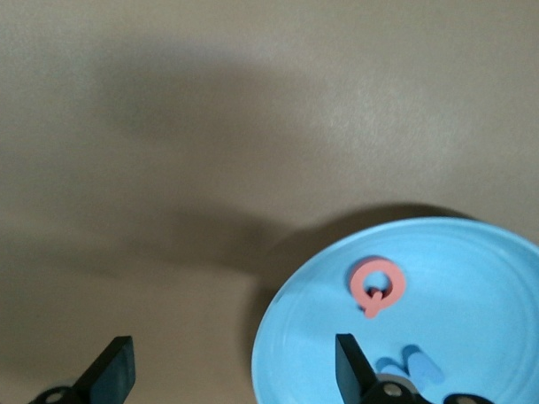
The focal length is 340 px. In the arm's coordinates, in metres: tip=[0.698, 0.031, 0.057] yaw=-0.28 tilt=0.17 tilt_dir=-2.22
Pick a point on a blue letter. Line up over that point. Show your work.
Blue letter: pixel (425, 368)
Where the gripper would land: (245, 282)
Error right in the picture ≈ 0.117 m
Error up in the picture ≈ -0.055 m
Picture right, in the arm's axes = (cos(yaw), sin(yaw)) = (cos(-0.28), sin(-0.28)) = (0.961, -0.276)
Picture up, in the arm's axes = (-sin(yaw), cos(yaw)) = (0.276, 0.961)
Move = error right * picture right + error up * picture up = 0.117 * (0.961, -0.276) + (-0.055) * (0.276, 0.961) = (0.097, -0.085) m
Target = tip + move = (0.698, 0.031) + (0.097, -0.085) = (0.795, -0.054) m
Distance to move = sqrt(0.097^2 + (-0.085)^2) = 0.129 m
Lined up before the move (within 0.02 m)? 0.129 >= 0.02, so no
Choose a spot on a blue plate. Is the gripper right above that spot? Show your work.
Blue plate: pixel (468, 265)
Where the gripper would land: (245, 282)
Error right in the picture ≈ 0.135 m
Error up in the picture ≈ 0.016 m
Picture right, in the arm's axes = (cos(yaw), sin(yaw)) = (cos(-0.28), sin(-0.28)) = (0.961, -0.276)
Picture up, in the arm's axes = (-sin(yaw), cos(yaw)) = (0.276, 0.961)
Move = error right * picture right + error up * picture up = 0.135 * (0.961, -0.276) + 0.016 * (0.276, 0.961) = (0.134, -0.022) m
Target = tip + move = (0.698, 0.031) + (0.134, -0.022) = (0.832, 0.009) m
Distance to move = sqrt(0.134^2 + (-0.022)^2) = 0.136 m
Lined up (within 0.02 m)? 0.136 >= 0.02, so no
